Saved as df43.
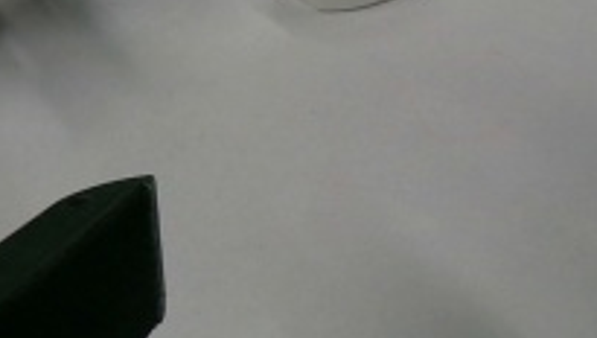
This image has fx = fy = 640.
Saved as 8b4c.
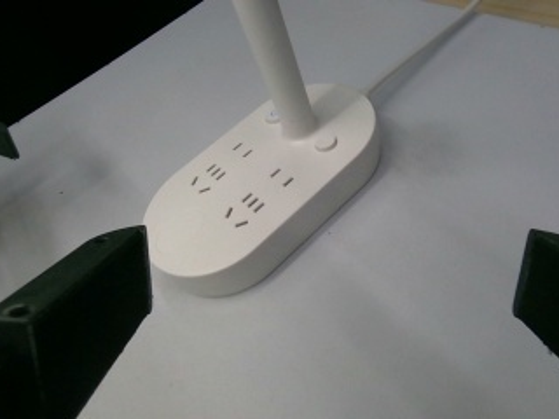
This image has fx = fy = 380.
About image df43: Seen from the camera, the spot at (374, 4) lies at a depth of 26.1 cm.
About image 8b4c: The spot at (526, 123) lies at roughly 24.1 cm from the camera.
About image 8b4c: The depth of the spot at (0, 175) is 41.4 cm.
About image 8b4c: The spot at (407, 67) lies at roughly 31.2 cm from the camera.
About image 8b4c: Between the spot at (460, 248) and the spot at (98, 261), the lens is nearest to the spot at (98, 261).
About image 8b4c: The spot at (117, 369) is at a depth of 23.2 cm.
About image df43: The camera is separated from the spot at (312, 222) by 21.2 cm.
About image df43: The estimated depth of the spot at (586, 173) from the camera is 17.6 cm.
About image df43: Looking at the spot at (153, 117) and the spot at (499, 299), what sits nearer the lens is the spot at (499, 299).
